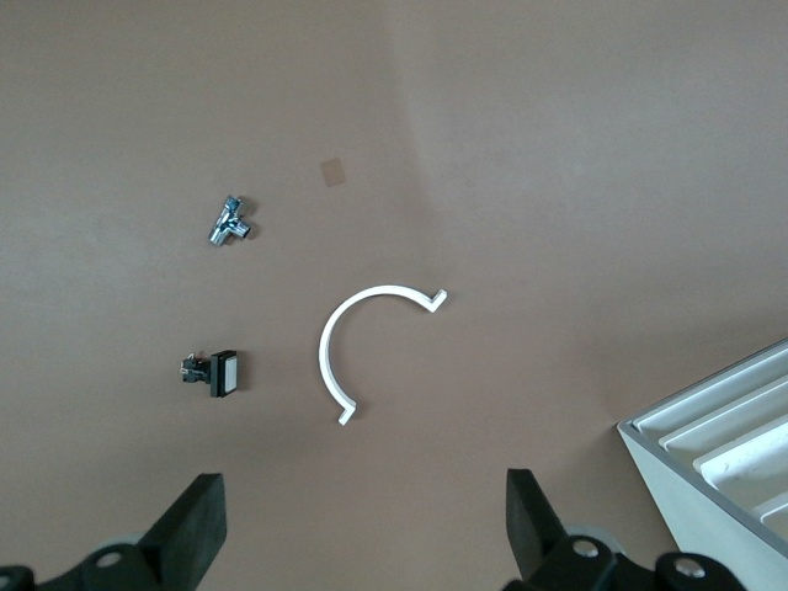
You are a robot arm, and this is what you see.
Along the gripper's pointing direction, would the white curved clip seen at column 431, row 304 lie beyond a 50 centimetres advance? No
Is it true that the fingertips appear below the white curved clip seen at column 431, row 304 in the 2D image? Yes
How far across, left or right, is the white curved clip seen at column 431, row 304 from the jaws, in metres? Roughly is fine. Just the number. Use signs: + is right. 0.05
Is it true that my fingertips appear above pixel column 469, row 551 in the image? Yes
